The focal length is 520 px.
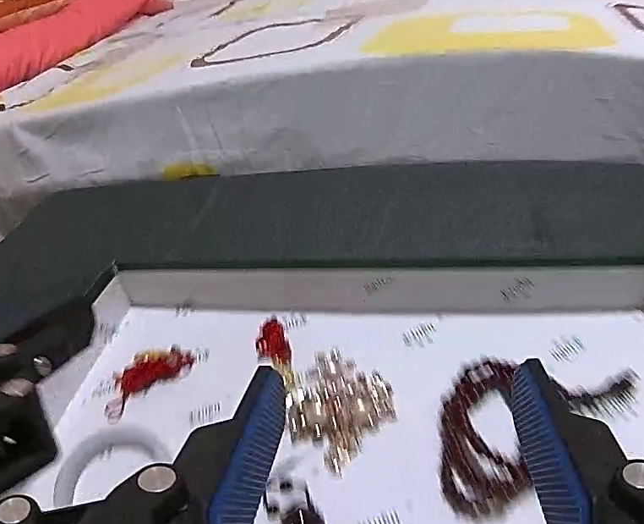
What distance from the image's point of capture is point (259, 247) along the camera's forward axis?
392 mm

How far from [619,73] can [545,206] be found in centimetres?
15.0

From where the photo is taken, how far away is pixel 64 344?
0.140m

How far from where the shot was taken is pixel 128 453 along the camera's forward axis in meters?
0.237

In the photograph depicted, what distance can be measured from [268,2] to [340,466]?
1062mm

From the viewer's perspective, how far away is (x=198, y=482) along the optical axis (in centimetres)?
8.1

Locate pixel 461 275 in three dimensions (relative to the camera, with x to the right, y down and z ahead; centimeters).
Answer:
(7.0, 0.7, 25.5)

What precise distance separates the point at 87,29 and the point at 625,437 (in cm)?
150.5

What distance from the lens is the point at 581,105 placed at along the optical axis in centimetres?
39.2

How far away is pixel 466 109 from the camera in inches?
17.02

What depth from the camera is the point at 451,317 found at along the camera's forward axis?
0.868 feet

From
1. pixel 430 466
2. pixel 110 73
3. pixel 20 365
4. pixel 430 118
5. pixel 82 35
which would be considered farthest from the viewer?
pixel 82 35

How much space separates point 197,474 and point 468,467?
14.5 cm

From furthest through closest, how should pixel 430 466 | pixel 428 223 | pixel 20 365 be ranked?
pixel 428 223 > pixel 430 466 > pixel 20 365

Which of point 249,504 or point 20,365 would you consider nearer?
point 249,504

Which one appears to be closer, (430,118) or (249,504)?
(249,504)

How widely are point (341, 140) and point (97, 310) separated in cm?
28.1

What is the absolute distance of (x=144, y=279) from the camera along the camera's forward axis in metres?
0.318

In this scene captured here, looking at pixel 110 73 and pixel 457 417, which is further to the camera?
pixel 110 73

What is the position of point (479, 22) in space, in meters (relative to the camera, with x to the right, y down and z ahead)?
(0.169, -0.268, 0.515)

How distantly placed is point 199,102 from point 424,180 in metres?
0.267

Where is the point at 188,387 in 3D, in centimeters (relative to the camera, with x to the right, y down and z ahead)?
(-7.3, 6.6, 26.6)

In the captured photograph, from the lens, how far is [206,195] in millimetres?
492
